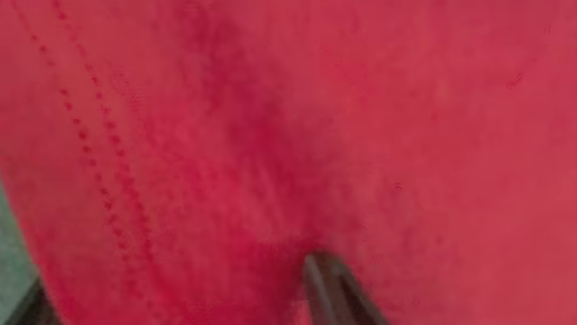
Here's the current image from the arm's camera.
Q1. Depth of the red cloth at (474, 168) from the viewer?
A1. Roughly 120 millimetres from the viewpoint.

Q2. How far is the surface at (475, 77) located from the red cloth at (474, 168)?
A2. They're about 18 millimetres apart.

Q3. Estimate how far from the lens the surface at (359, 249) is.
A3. 109 millimetres, roughly.

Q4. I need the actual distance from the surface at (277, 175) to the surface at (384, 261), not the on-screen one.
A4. approx 29 millimetres

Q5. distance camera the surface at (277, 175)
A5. The camera is 99 millimetres from the surface at (277, 175).

